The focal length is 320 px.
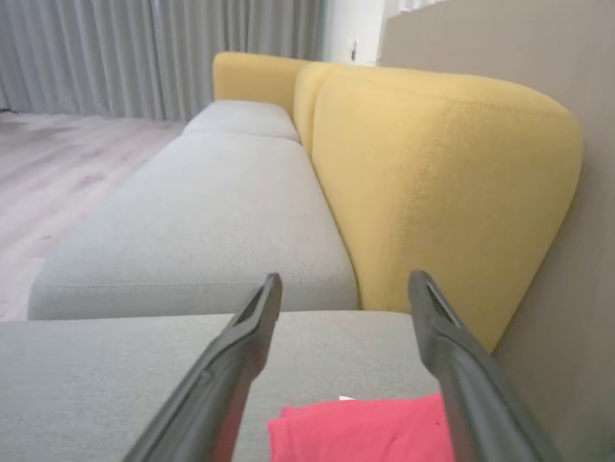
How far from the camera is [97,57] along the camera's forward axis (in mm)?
3214

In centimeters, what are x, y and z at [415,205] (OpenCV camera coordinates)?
(16.3, -3.8, 46.6)

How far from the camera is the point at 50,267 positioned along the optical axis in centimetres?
54.2

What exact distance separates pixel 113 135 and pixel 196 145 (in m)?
2.02

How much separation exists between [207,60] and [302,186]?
9.669ft

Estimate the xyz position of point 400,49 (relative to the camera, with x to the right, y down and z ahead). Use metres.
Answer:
(0.379, -0.735, 1.295)

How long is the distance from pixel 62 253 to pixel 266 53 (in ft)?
10.70

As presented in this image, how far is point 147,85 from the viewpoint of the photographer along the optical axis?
3351mm

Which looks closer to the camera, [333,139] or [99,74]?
[333,139]

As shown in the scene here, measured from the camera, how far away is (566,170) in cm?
44.4

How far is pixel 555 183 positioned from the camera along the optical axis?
17.70 inches

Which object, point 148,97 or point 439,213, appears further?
point 148,97

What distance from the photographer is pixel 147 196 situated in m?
0.77

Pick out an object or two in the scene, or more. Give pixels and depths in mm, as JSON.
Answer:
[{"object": "yellow backrest", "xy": [443, 179], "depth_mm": 439}]

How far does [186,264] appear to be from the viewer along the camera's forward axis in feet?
1.82

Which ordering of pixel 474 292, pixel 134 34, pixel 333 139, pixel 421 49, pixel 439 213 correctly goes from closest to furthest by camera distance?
pixel 439 213, pixel 474 292, pixel 333 139, pixel 421 49, pixel 134 34

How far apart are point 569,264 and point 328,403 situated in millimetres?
505

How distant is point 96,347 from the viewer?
1.172 feet
